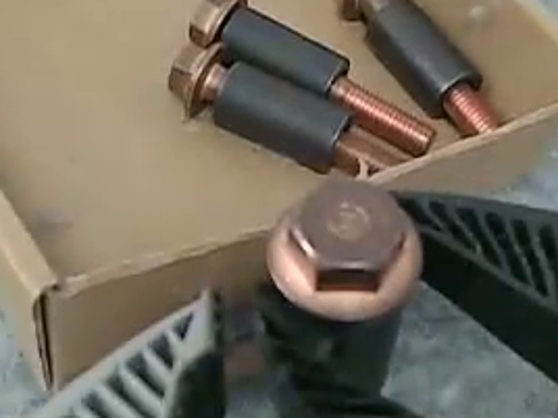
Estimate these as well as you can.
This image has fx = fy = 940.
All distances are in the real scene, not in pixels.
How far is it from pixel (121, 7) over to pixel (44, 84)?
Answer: 1.6 inches
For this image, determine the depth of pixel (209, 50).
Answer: 10.9 inches
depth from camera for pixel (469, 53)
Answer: 11.7 inches
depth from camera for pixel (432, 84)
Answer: 11.3 inches
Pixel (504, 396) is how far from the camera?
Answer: 9.5 inches
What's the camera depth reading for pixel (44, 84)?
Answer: 11.2 inches
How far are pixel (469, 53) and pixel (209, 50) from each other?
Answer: 3.3 inches
